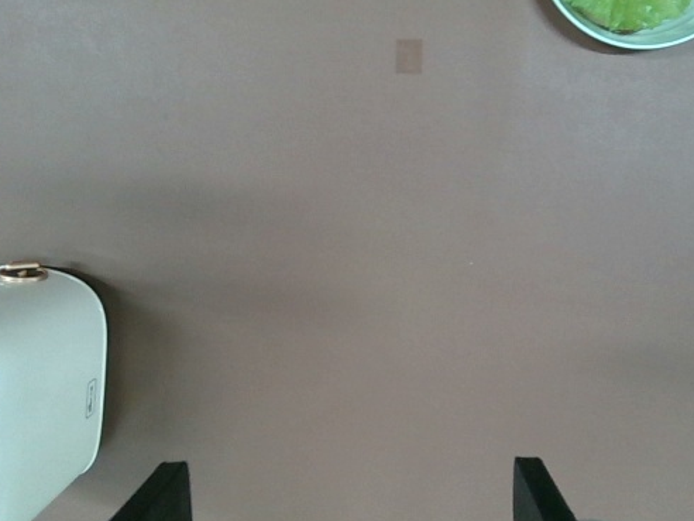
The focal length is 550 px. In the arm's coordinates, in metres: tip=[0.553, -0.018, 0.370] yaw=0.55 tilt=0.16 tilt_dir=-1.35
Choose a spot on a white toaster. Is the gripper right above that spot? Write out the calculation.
White toaster: at (20, 331)
Where the gripper would land: (399, 233)
Offset right in the image: about -0.312 m
Offset up in the image: about -0.057 m
Image right, in the arm's axes = (cos(yaw), sin(yaw)) = (cos(0.55), sin(0.55)) = (0.853, 0.523)
Image up, in the arm's axes = (-sin(yaw), cos(yaw)) = (-0.523, 0.853)
Move = offset right * image right + offset up * image up = -0.312 * (0.853, 0.523) + (-0.057) * (-0.523, 0.853) = (-0.236, -0.212) m
Target = tip + move = (0.553, -0.018) + (-0.236, -0.212) = (0.317, -0.230) m
Length of the move = sqrt((-0.236)^2 + (-0.212)^2) = 0.317 m
Lined up (within 0.02 m)? 0.317 >= 0.02, so no
